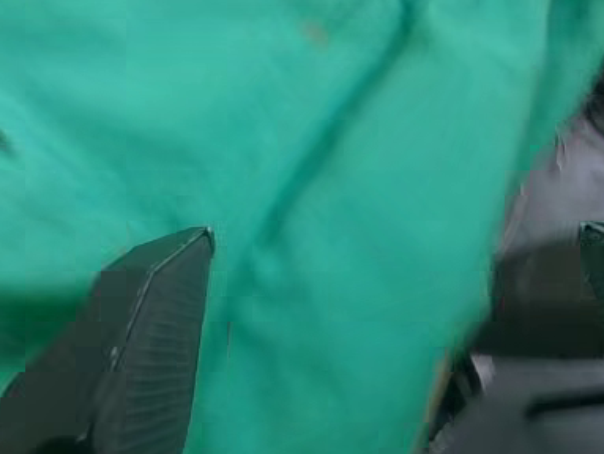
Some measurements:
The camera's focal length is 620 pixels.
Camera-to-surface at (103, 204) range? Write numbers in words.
Twelve centimetres
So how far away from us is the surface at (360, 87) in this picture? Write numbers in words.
Nineteen centimetres
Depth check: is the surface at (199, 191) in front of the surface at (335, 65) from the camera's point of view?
Yes
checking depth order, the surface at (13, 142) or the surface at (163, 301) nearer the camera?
The surface at (163, 301)
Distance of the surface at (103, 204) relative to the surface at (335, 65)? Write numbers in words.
Nine centimetres
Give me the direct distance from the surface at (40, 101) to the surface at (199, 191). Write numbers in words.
Four centimetres
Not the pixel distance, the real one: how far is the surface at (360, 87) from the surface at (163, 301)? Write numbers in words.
Thirteen centimetres
